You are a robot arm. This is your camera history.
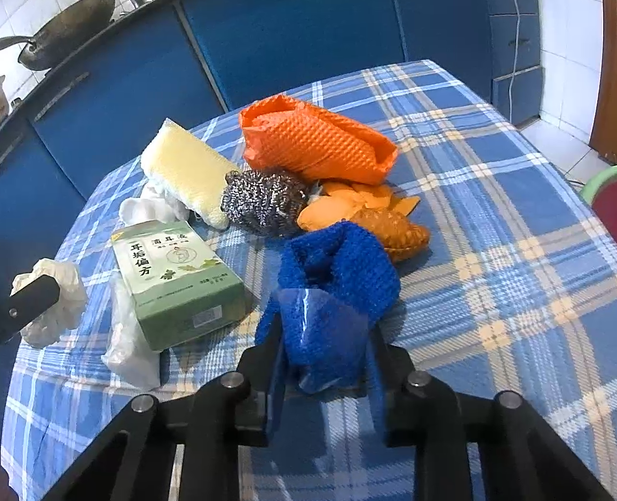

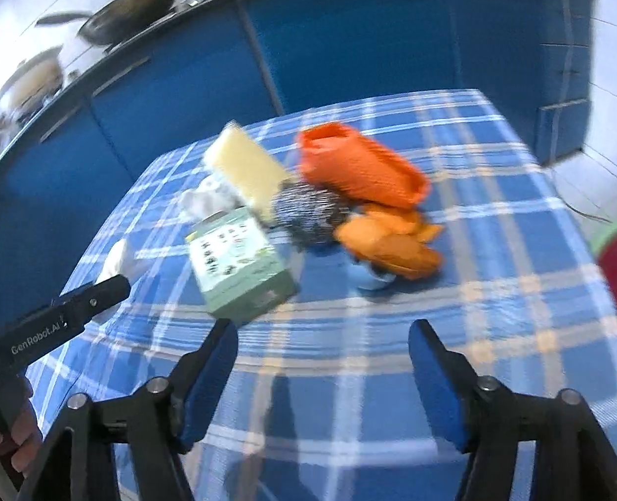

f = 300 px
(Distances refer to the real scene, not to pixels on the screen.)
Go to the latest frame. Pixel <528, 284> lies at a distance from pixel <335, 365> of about 12.1 cm.
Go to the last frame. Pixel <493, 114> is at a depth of 27.4 cm.
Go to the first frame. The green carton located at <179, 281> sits 13.9 cm from the camera.
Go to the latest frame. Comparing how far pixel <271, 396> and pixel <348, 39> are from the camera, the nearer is pixel <271, 396>.
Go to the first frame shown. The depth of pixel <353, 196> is 16.0 cm.
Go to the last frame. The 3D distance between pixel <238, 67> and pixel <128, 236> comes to 41.3 cm.
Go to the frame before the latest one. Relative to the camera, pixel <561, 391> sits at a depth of 7.9 cm.
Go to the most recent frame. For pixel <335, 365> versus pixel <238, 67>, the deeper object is pixel <238, 67>.
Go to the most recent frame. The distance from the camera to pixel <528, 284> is 14.1 cm.
